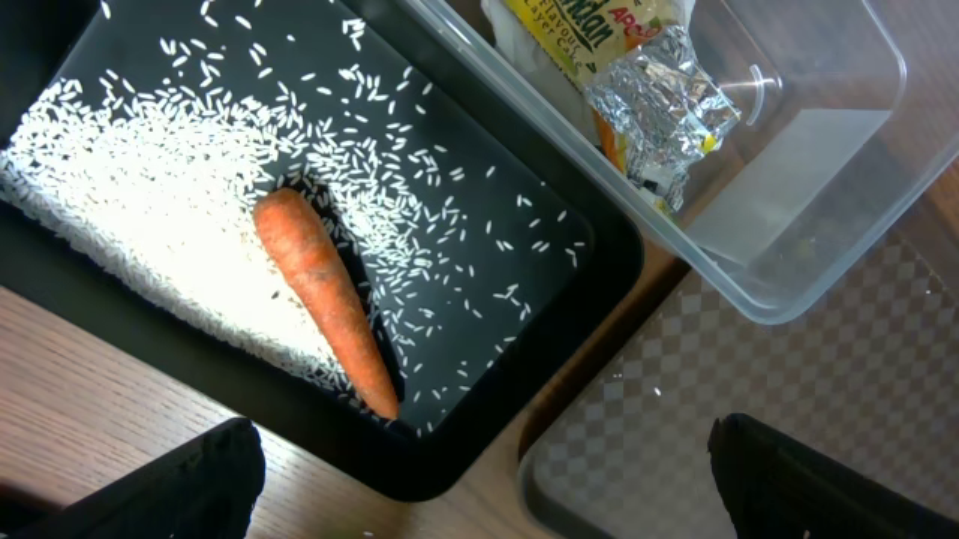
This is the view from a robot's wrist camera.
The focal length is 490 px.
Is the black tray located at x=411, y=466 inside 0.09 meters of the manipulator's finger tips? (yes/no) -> no
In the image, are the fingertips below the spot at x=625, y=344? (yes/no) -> yes
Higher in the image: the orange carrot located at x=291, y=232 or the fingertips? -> the orange carrot located at x=291, y=232
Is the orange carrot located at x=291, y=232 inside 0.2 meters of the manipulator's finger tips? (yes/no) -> yes
